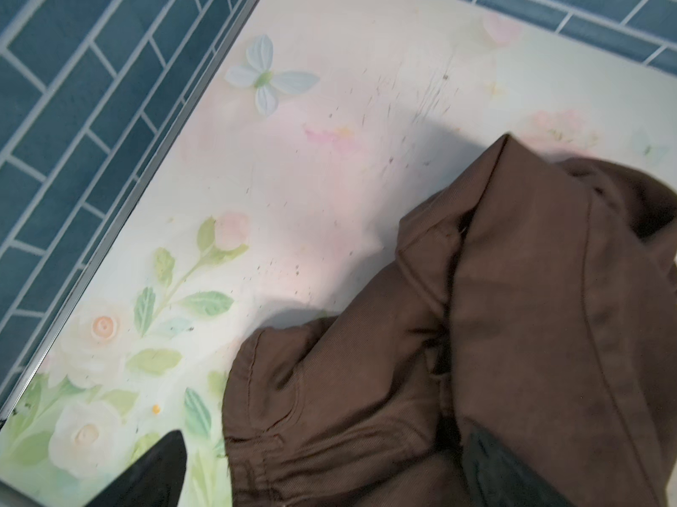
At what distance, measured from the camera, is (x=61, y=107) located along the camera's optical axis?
0.28 metres

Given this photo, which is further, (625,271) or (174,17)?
(174,17)

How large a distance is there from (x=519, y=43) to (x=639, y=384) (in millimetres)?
404

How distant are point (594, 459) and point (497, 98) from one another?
368 mm

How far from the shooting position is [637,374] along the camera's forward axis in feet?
0.71

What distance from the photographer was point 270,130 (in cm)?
35.0

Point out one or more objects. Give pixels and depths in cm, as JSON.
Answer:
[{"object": "dark-brown fabric trousers", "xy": [521, 351], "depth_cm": 22.5}]

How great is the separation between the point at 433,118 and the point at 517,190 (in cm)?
17.4

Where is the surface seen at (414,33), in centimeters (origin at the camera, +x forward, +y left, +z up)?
(40.3, -10.1, 27.5)

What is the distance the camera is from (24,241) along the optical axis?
27.8 centimetres

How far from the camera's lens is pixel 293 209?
323 mm

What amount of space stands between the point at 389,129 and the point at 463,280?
0.664 ft

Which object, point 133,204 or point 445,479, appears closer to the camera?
point 445,479

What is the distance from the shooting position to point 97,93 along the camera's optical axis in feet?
0.99

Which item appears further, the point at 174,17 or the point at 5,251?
the point at 174,17

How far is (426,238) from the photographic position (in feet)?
0.83

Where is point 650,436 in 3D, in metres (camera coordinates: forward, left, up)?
(0.198, -0.213, -0.117)

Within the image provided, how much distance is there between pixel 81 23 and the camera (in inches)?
10.63
